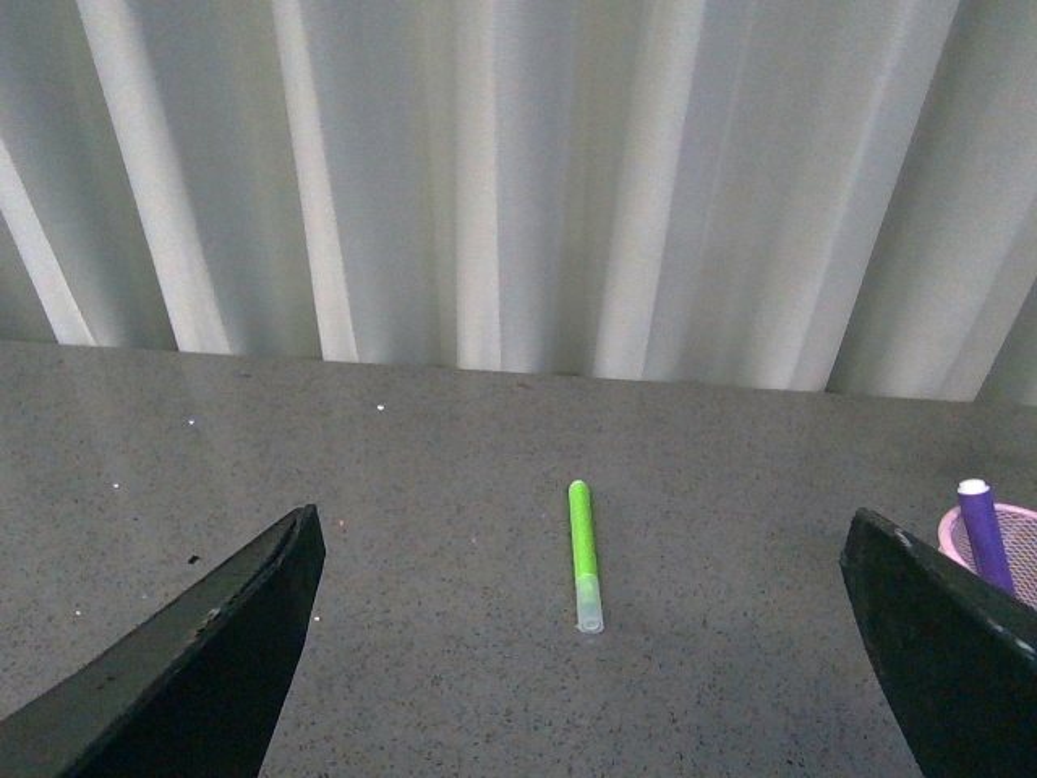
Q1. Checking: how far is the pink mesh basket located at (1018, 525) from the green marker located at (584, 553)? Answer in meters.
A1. 0.263 meters.

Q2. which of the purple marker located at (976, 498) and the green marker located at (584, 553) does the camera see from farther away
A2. The green marker.

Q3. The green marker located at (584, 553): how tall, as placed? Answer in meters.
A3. 0.016 meters.

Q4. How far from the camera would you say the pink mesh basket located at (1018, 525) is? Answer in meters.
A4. 0.381 meters.

